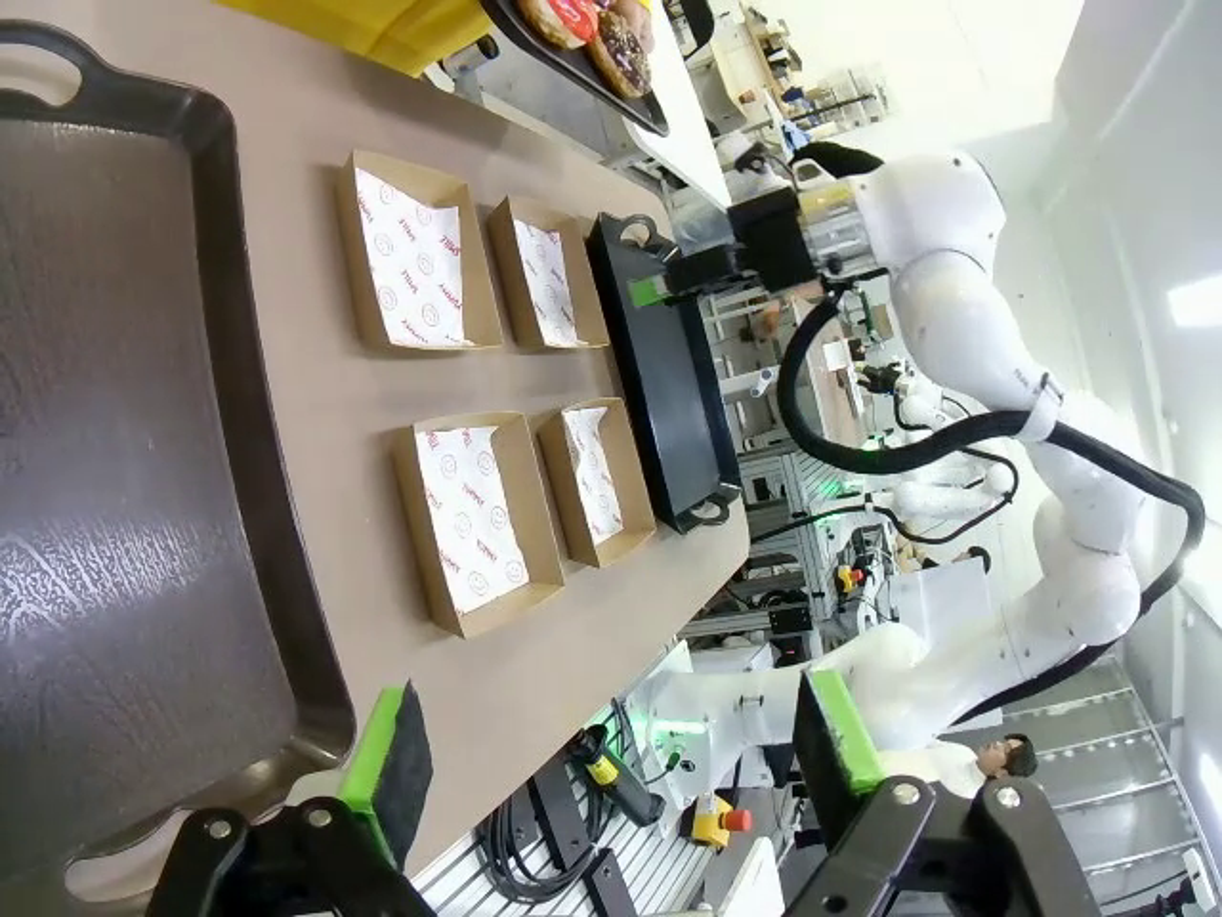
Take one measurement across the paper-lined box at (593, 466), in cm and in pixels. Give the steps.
True size: about 15.2 cm
Endpoints: (576, 403), (618, 558)
Size in the image = sqrt((618 - 576)^2 + (558 - 403)^2) = 161 px
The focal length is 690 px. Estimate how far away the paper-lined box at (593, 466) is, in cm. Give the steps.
Distance = focal length * true size / size in the image = 690 * 15.2 / 161 = 65.1 cm
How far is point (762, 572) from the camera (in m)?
2.468
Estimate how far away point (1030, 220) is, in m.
3.475
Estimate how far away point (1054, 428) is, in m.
0.538
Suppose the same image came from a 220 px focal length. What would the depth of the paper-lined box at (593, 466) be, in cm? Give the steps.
Distance = focal length * true size / size in the image = 220 * 15.2 / 161 = 20.8 cm
